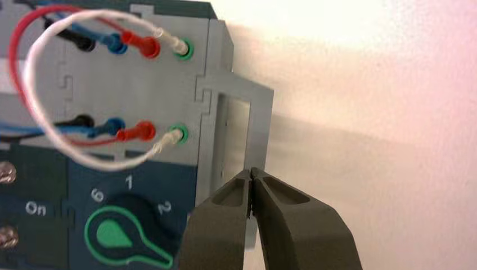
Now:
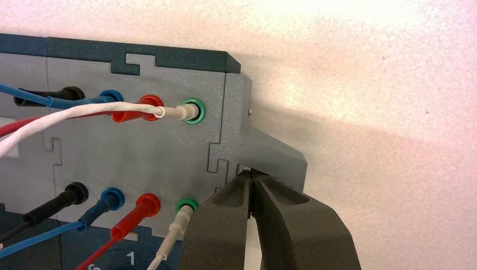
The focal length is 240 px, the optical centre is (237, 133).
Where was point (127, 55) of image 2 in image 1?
[132, 5]
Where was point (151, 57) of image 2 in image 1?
[150, 7]
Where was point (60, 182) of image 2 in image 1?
[70, 114]
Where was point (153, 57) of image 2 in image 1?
[152, 7]
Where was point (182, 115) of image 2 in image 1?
[175, 42]
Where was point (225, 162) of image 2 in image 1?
[209, 92]
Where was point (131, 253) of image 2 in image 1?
[129, 177]
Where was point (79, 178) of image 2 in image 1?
[87, 110]
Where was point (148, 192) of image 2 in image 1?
[145, 119]
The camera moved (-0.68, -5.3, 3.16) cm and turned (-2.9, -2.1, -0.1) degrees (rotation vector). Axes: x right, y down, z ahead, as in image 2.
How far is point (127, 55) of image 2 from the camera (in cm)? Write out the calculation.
Same point in image 1: (132, 5)
Lens distortion: small
Without the rotation = (132, 5) rotated by (2.9, 2.1, 0.1) degrees = (140, -9)
Shift in y = -9 − 55 = -64 px
Pixels from centre = -9 − 133 = -142 px
Depth = (focal length × move down − pixels from centre × move ahead) / shift = (240 × (-5.3) − (-142) × 3.16) / (-64) = (-1272 − (-448.72)) / (-64) = -823.28 / (-64) = 12.9 cm
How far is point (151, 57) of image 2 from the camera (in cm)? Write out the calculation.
Same point in image 1: (150, 7)
Lens distortion: small
Without the rotation = (150, 7) rotated by (2.9, 2.1, 0.1) degrees = (158, -7)
Shift in y = -7 − 57 = -64 px
Pixels from centre = -7 − 133 = -140 px
Depth = (focal length × move down − pixels from centre × move ahead) / shift = (240 × (-5.3) − (-140) × 3.16) / (-64) = (-1272 − (-442.4)) / (-64) = -829.6 / (-64) = 13.0 cm
